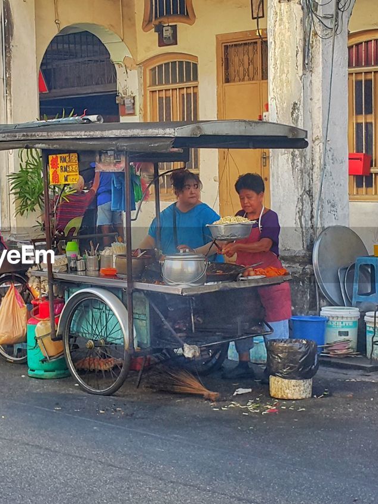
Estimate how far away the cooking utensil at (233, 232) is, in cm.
667.2
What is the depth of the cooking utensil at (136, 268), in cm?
705.9
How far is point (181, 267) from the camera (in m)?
6.549
